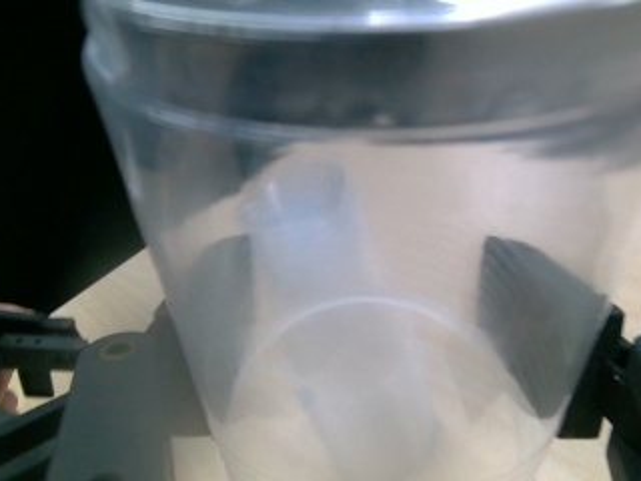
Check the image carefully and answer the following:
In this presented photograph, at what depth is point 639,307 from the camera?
0.950ft

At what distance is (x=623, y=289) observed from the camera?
0.305 metres

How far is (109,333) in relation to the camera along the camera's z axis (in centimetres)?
44.5

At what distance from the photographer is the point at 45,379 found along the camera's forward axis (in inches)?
10.74

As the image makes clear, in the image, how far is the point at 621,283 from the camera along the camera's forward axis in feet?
1.015
